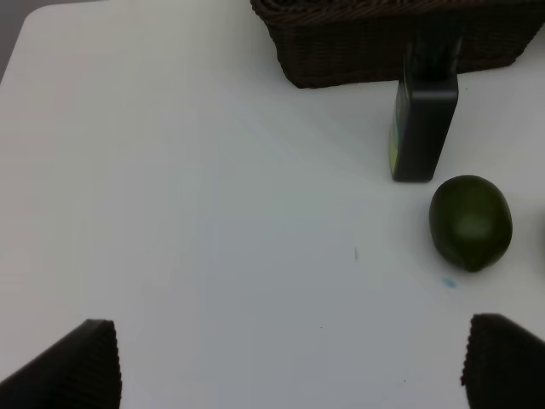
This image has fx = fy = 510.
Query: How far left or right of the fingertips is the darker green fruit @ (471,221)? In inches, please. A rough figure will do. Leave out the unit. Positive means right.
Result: 5
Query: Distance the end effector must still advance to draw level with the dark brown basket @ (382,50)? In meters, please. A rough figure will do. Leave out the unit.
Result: 0.39
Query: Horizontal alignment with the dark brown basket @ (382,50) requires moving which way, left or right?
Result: right
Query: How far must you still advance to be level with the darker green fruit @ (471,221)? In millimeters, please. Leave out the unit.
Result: 232
